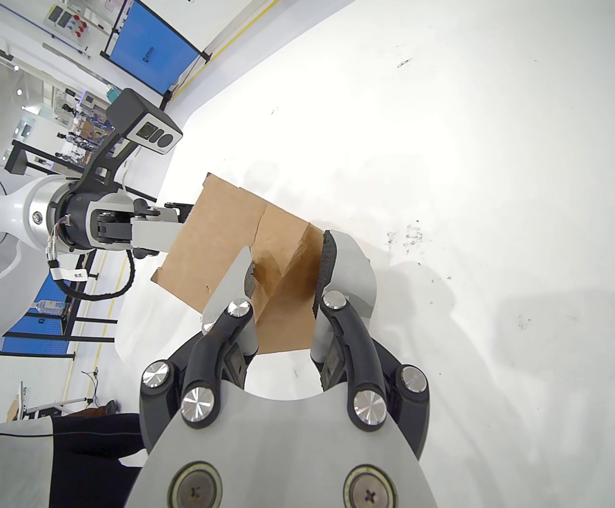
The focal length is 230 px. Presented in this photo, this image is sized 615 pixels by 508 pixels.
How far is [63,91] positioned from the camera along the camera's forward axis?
9.837 ft

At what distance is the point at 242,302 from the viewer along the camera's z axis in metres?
0.091

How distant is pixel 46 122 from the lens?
10.287ft

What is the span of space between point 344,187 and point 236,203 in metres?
0.108

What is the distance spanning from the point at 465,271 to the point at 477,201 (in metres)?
0.043

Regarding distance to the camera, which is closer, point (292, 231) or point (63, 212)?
point (292, 231)

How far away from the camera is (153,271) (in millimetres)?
446

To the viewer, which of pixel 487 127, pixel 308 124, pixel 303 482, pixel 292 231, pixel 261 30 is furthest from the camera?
pixel 261 30

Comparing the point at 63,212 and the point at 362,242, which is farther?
the point at 63,212

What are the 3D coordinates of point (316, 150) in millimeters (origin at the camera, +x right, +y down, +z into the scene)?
(22, -100, 240)

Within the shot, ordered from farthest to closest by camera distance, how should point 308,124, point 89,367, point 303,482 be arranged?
1. point 89,367
2. point 308,124
3. point 303,482

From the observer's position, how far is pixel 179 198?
0.461 meters

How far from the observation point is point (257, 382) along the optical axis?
0.206 m

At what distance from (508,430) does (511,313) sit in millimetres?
56

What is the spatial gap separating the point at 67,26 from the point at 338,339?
4.699m

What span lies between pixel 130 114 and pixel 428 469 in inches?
12.67

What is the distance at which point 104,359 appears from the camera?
7.214 ft

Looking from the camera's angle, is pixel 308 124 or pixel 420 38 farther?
pixel 308 124

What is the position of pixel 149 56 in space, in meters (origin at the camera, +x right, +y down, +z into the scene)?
(-1.808, -2.362, 2.724)

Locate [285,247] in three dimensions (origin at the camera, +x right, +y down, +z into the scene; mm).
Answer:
(-5, 1, 117)

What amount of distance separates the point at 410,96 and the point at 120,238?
25.4cm

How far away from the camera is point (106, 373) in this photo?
2.068m

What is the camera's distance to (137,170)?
11.084ft
